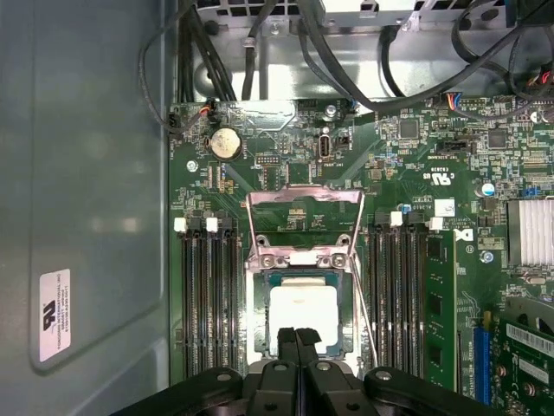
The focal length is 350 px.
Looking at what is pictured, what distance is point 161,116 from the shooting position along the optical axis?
0.227m

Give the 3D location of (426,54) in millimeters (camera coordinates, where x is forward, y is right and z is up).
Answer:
(243, 108, 112)

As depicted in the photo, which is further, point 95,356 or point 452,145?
point 452,145

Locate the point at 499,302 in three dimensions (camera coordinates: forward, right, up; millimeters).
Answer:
(222, 147, -59)

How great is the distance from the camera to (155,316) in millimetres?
213

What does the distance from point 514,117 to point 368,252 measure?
133 millimetres

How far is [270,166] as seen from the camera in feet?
0.760

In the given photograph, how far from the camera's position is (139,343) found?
0.630 feet

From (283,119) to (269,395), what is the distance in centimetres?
18.0

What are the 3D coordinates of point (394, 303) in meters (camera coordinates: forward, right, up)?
(0.223, 0.078, -0.060)

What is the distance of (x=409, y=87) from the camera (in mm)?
242

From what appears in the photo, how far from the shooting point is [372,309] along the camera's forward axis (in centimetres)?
22.4

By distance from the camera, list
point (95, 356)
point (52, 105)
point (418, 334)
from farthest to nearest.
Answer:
point (418, 334) > point (95, 356) > point (52, 105)

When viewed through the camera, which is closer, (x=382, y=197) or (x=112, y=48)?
(x=112, y=48)

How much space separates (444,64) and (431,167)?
79 millimetres

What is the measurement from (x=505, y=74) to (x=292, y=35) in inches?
5.74

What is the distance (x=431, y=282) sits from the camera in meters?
0.210

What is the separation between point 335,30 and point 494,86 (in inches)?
4.68

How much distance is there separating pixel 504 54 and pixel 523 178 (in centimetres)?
8.4

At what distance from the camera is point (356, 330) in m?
0.224

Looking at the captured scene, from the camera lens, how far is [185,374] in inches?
8.96

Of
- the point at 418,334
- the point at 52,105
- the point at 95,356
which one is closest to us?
the point at 52,105
